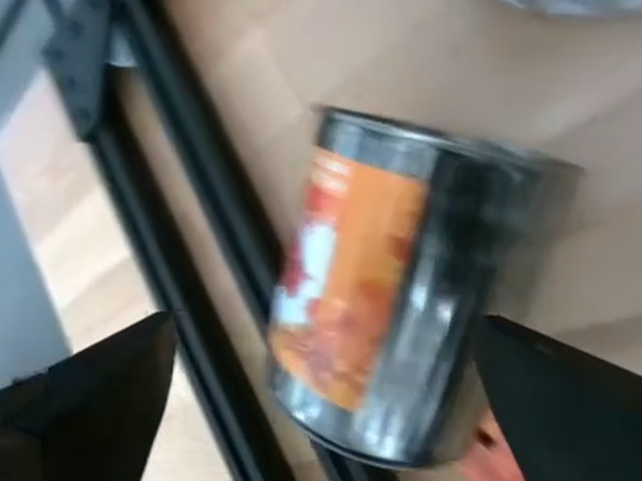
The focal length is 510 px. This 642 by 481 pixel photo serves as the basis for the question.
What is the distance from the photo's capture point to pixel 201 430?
0.28m

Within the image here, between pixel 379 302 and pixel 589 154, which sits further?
pixel 589 154

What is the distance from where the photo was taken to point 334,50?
0.21 m

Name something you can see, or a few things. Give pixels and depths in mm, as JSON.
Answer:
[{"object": "orange label", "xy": [391, 288], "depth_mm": 131}]

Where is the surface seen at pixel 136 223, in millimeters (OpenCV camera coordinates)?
(-100, -9, 264)

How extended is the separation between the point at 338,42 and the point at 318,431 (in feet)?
0.50

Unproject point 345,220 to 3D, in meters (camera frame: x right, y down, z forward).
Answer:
(0.006, -0.005, 0.133)

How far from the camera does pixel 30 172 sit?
1.087 ft

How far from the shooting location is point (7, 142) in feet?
1.13

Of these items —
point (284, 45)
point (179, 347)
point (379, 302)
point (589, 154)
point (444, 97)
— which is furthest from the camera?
point (179, 347)

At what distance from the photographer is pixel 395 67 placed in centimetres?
20.1

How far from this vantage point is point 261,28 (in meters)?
0.23

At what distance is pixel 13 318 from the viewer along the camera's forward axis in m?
2.06

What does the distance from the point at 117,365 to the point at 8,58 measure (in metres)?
2.26

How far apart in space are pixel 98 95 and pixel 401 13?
0.16 metres

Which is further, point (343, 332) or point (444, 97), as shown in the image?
point (444, 97)

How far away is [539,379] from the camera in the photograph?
0.09 m

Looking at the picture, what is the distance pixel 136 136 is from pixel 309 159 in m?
0.11
